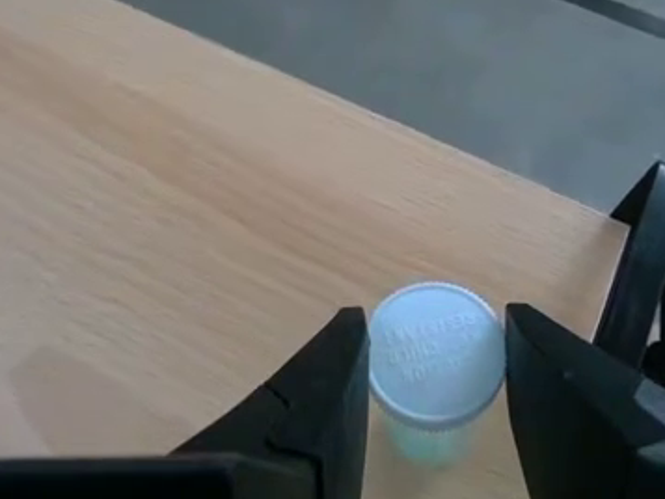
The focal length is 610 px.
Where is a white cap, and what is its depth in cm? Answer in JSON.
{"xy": [434, 332], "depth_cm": 10.3}
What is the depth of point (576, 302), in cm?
18.6
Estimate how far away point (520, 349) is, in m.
0.091
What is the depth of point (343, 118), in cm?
21.1
